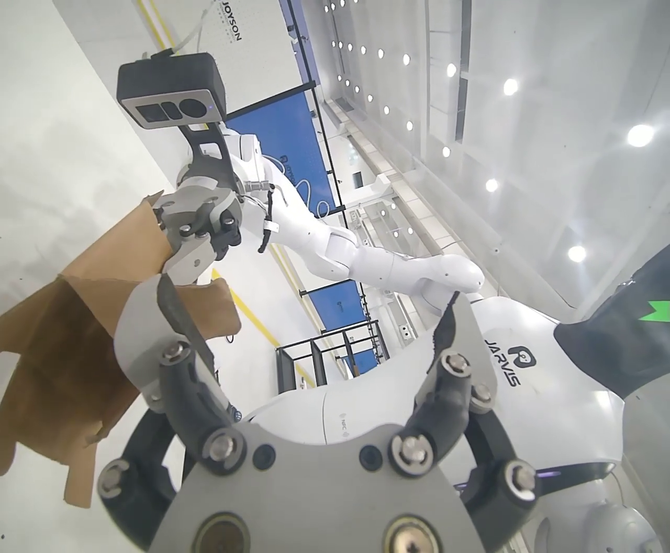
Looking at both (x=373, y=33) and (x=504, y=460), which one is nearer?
(x=504, y=460)

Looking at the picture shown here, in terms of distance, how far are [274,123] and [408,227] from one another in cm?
446.1

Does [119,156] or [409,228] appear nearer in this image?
[119,156]

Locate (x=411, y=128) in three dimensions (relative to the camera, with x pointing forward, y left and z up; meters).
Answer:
(5.433, -2.036, 3.396)

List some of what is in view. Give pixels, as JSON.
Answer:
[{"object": "carton", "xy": [58, 335]}]

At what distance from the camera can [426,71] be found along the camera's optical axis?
4406 millimetres

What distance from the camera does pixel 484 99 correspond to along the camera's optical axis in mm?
3610

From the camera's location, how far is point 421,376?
41.4cm

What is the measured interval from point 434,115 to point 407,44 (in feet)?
4.697

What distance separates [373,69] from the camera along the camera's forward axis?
572.0cm

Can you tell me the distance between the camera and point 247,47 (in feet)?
6.767

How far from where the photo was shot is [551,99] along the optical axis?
9.233ft

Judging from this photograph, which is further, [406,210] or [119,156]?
[406,210]

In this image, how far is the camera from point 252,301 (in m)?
2.353

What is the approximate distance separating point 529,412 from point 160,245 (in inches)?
17.34

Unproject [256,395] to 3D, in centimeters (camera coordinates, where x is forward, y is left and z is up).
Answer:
(189.3, 48.2, -86.8)

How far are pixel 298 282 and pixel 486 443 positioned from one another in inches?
165.65

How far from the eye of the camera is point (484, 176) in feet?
13.771
